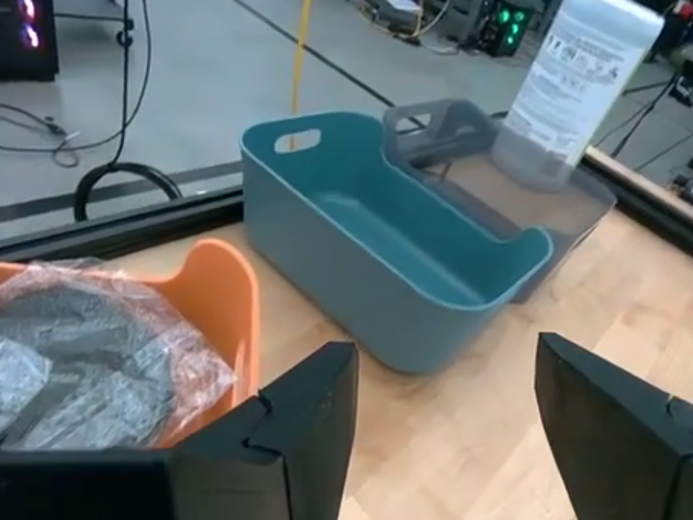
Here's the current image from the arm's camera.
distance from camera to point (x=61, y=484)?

4 centimetres

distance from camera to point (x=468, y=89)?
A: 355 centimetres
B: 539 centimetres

A

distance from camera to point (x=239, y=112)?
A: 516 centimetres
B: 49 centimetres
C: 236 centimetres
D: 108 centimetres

C

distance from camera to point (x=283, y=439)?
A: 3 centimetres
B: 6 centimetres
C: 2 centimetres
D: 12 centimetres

B

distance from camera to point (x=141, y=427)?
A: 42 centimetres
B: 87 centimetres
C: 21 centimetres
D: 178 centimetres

C

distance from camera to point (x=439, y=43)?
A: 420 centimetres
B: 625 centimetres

A

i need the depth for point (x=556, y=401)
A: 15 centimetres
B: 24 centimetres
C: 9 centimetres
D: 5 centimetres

C

